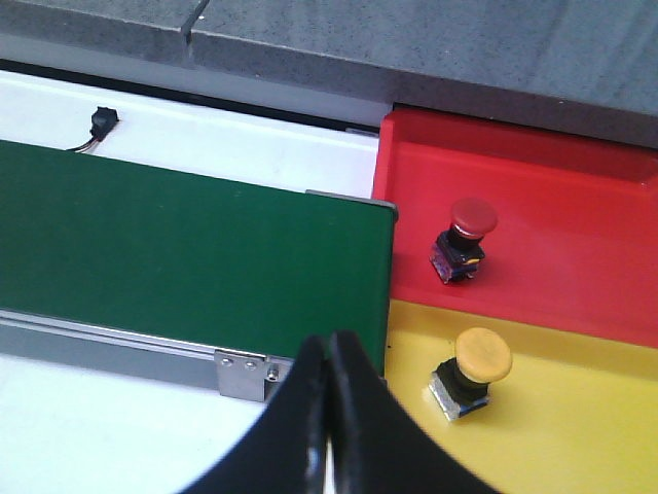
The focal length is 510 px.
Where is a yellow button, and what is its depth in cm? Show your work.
Location: (483, 354)
Edge pixels: (455, 355), (511, 355)
Size in pixels = 511 - 455 = 56 px
Real size ≈ 3.6 cm
Distance = focal length · real size / size in pixels = 510 · 3.6 / 56 = 32.8 cm
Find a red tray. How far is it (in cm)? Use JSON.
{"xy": [570, 265], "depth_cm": 48.9}
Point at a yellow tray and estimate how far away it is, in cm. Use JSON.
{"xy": [568, 424], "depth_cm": 38.8}
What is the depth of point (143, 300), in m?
0.344
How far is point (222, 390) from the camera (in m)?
0.372
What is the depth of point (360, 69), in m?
0.512
